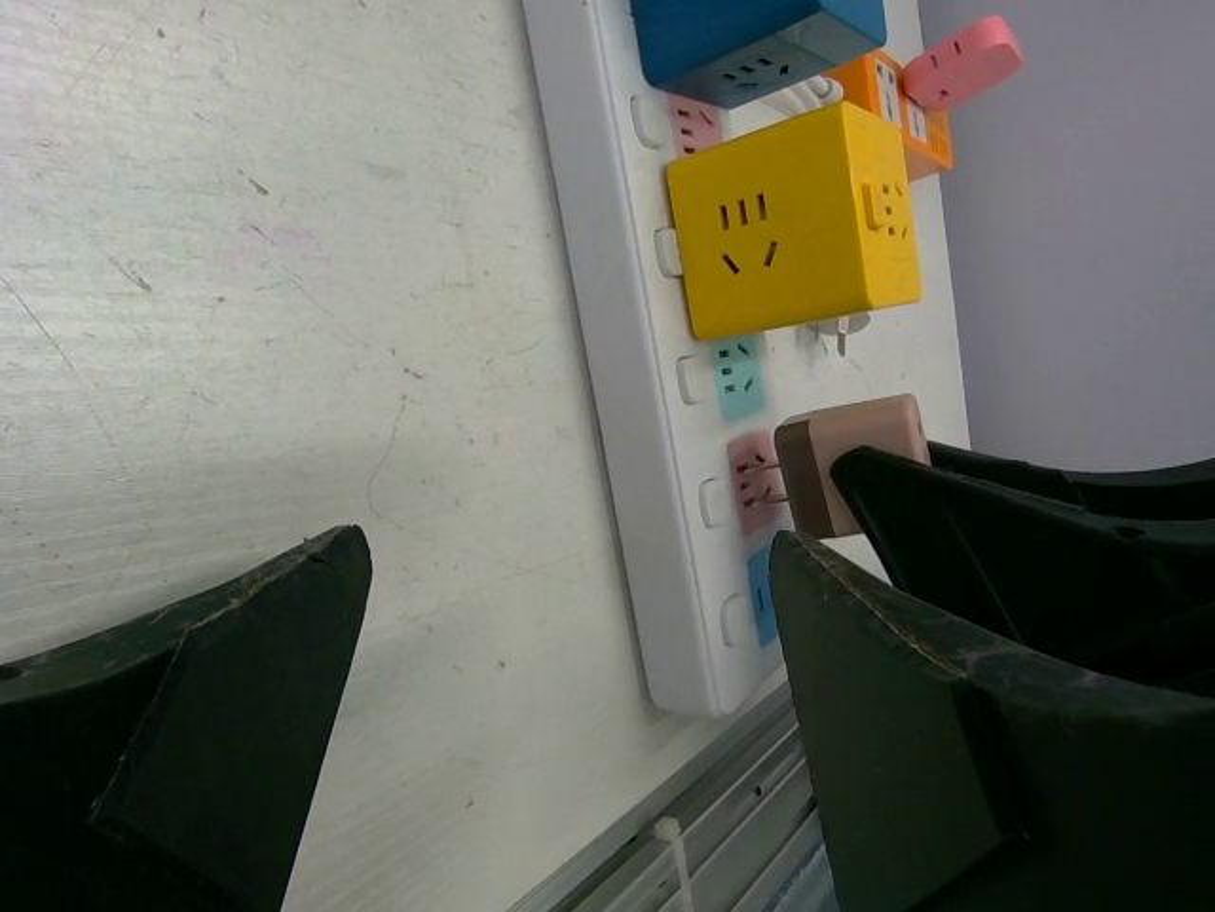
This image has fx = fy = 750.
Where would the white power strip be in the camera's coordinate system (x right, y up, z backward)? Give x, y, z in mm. (30, -27, -241)
